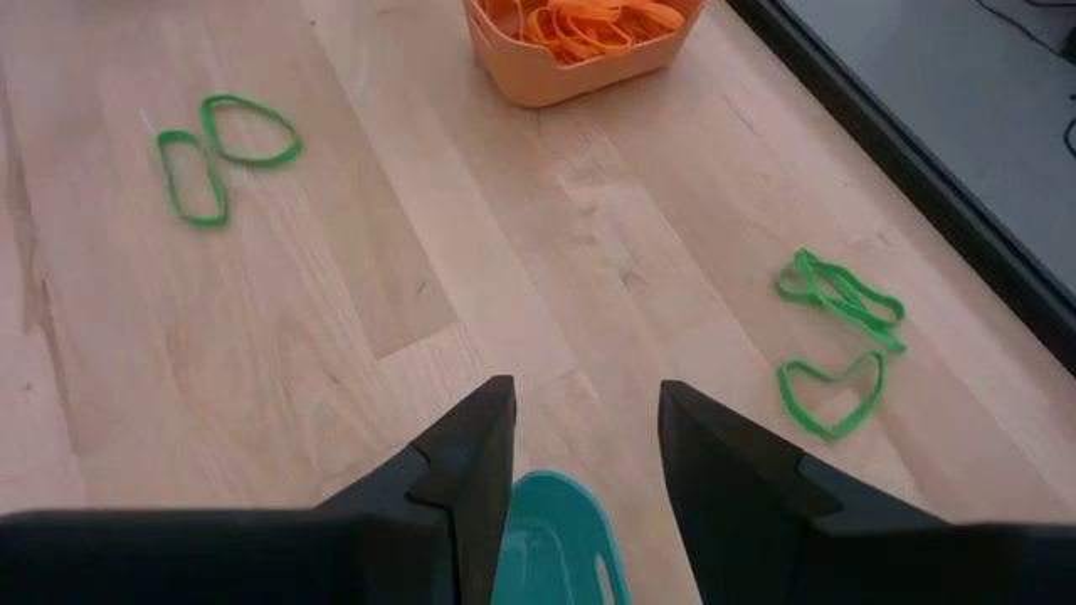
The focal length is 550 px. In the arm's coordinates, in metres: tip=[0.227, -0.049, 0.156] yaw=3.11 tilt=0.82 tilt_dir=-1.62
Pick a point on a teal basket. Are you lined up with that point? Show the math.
Teal basket: at (559, 565)
Going straight down, the gripper lands at: (564, 477)
Error right in the image ≈ 0.001 m
Error up in the image ≈ -0.029 m
Image right, in the arm's axes = (cos(yaw), sin(yaw)) = (cos(3.11), sin(3.11)) = (-1.000, 0.032)
Image up, in the arm's axes = (-sin(yaw), cos(yaw)) = (-0.032, -1.000)
Move = error right · image right + error up · image up = 0.001 · (-1.000, 0.032) + (-0.029) · (-0.032, -1.000) = (0.000, 0.029) m
Goal = tip + move = (0.227, -0.049) + (0.000, 0.029) = (0.227, -0.020) m
Length of the move = √(0.000² + 0.029²) = 0.029 m
Lined up (within 0.02 m)? 0.029 ≥ 0.02, so no
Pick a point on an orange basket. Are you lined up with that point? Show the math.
Orange basket: at (540, 83)
Going straight down, the gripper lands at: (564, 477)
Error right in the image ≈ -0.009 m
Error up in the image ≈ 0.236 m
Image right, in the arm's axes = (cos(yaw), sin(yaw)) = (cos(3.11), sin(3.11)) = (-1.000, 0.032)
Image up, in the arm's axes = (-sin(yaw), cos(yaw)) = (-0.032, -1.000)
Move = error right · image right + error up · image up = -0.009 · (-1.000, 0.032) + 0.236 · (-0.032, -1.000) = (0.001, -0.236) m
Goal = tip + move = (0.227, -0.049) + (0.001, -0.236) = (0.228, -0.285) m
Length of the move = √(0.001² + (-0.236)²) = 0.236 m
Lined up (within 0.02 m)? 0.236 ≥ 0.02, so no
